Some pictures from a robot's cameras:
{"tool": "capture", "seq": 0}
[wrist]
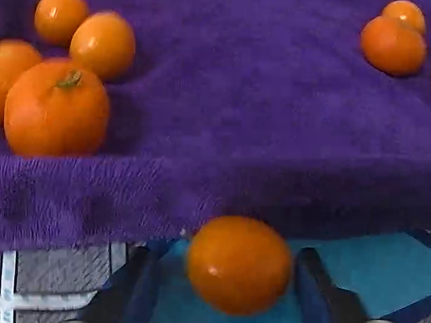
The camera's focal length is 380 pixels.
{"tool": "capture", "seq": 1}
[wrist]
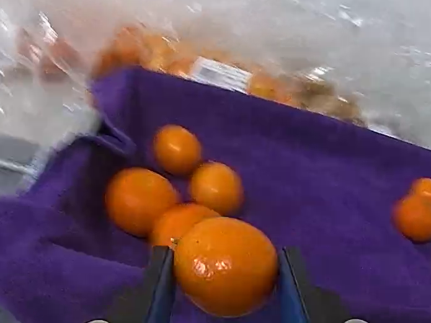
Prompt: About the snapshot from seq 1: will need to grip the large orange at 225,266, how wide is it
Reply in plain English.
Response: The large orange at 225,266: about 3.0cm.

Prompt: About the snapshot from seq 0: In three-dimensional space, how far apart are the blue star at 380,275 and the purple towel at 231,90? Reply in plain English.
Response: About 10.8cm.

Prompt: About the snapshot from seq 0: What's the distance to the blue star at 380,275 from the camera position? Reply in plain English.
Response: It's roughly 13.1cm from the lens.

